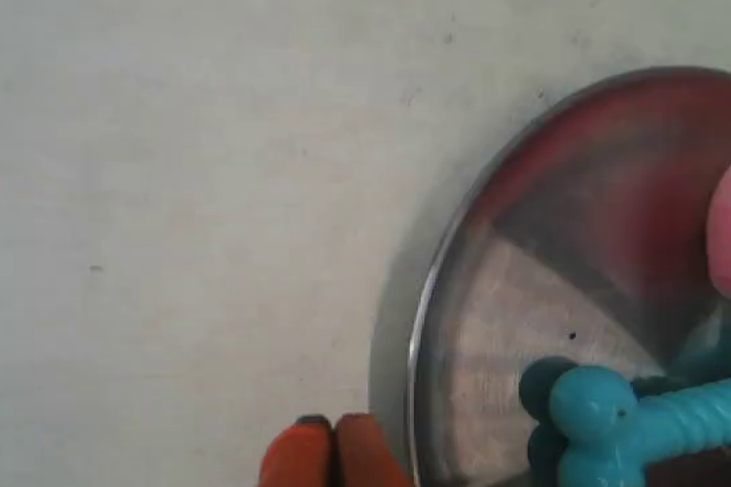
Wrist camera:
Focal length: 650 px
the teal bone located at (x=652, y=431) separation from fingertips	0.171 meters
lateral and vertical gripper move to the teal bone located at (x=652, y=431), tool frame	right by 0.117 meters, then down by 0.063 meters
